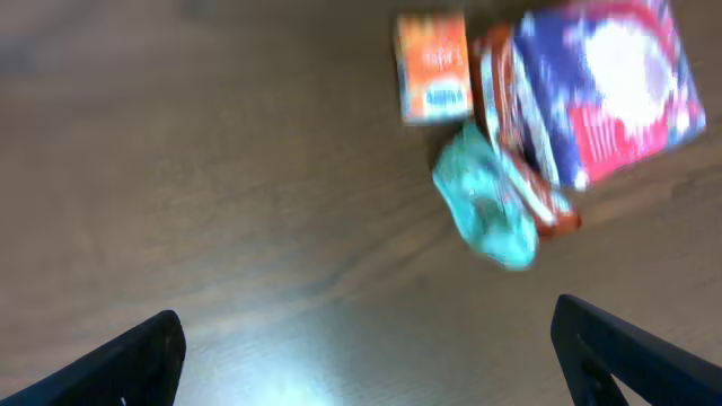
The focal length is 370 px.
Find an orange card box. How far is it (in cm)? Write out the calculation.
Pixel: (432, 68)
Opposite edges: (397, 71), (468, 64)
Span in pixels = √((468 − 397)² + (71 − 64)²) = 71 px
Real span ≈ 5.4 cm
Depth = focal length × real span ÷ span in pixels = 370 × 5.4 ÷ 71 = 28.1 cm
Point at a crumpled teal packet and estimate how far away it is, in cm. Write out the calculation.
Pixel: (486, 209)
Opposite edges: (452, 217), (513, 187)
Span in pixels = √((513 − 452)² + (217 − 187)²) = 68 px
Real span ≈ 5.4 cm
Depth = focal length × real span ÷ span in pixels = 370 × 5.4 ÷ 68 = 29.4 cm
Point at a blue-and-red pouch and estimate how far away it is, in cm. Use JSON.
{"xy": [610, 91], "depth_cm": 25.8}
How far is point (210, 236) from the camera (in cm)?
28.8
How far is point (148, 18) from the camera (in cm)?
27.8
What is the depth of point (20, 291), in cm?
27.1
